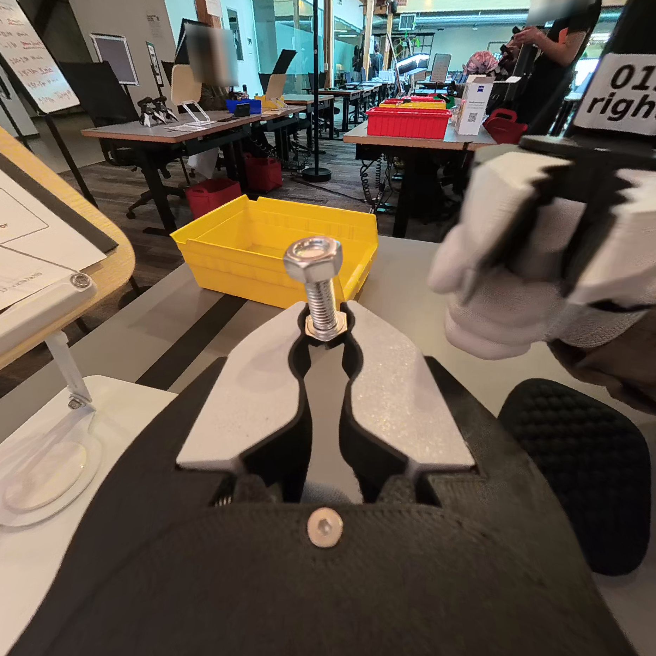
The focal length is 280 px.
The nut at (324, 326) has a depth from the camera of 0.11 meters.
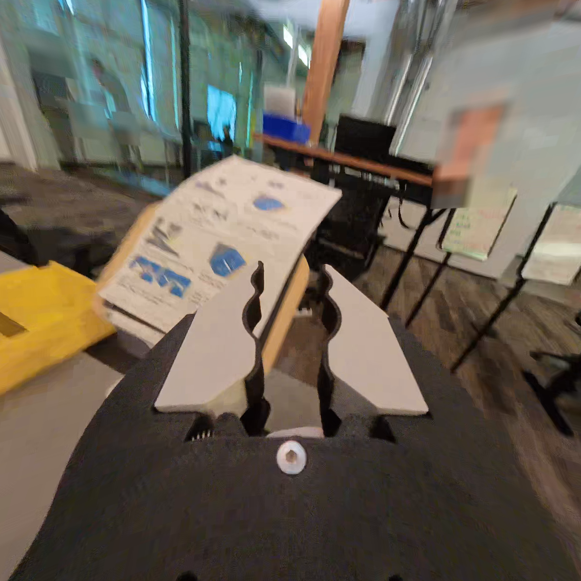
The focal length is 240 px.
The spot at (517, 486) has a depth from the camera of 0.05 meters.
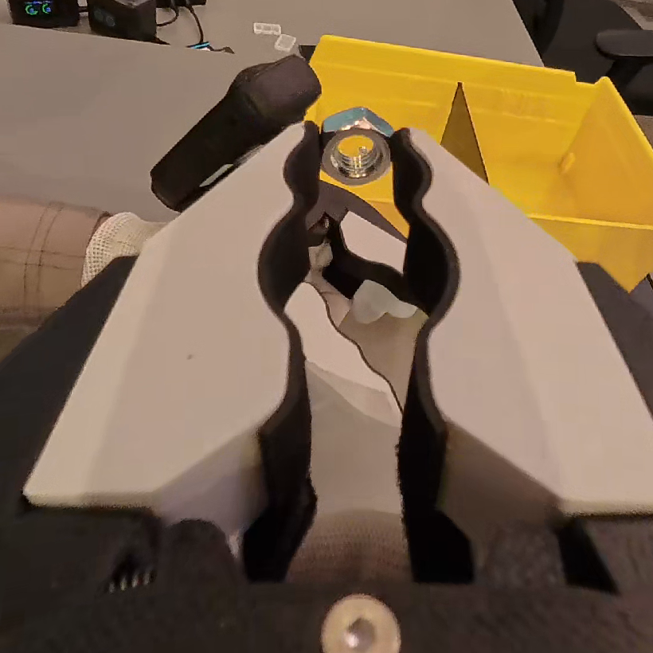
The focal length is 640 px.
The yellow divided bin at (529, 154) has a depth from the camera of 0.63 meters.
